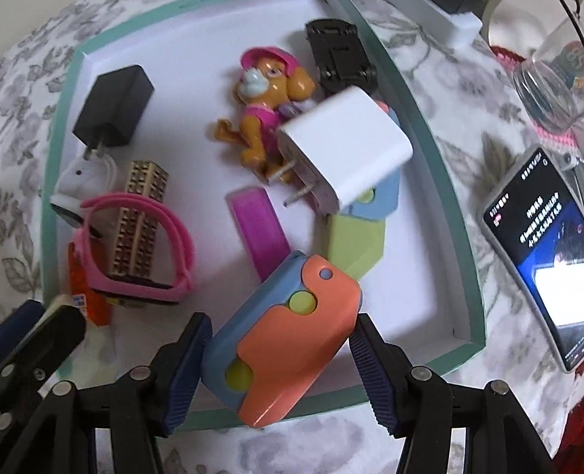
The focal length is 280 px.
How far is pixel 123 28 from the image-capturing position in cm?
16.5

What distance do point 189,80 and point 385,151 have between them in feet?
0.491

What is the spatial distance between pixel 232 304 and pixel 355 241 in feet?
0.230

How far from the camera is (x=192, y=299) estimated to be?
144mm

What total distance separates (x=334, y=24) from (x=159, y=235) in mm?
178

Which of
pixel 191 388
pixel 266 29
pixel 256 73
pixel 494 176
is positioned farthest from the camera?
pixel 266 29

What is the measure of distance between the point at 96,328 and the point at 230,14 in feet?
0.854

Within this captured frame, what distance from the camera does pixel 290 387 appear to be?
9.2 centimetres

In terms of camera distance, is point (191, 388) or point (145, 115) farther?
point (145, 115)

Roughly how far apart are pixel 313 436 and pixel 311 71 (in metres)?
0.226

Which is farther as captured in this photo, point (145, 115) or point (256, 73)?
point (145, 115)

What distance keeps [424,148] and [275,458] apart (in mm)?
192

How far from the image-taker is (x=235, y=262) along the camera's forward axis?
0.482 feet

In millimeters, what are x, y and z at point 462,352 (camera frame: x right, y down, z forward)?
(86, 56, 115)

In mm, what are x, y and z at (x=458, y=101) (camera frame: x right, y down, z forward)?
(125, -101, 167)

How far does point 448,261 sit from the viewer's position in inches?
5.36

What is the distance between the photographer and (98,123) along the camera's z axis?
0.133 m

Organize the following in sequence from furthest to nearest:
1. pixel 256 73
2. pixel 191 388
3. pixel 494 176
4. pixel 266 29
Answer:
pixel 266 29, pixel 494 176, pixel 256 73, pixel 191 388

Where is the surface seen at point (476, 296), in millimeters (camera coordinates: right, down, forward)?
(90, 28, 116)

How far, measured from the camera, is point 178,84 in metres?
0.172

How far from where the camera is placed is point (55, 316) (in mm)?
86

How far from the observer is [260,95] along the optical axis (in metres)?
0.133
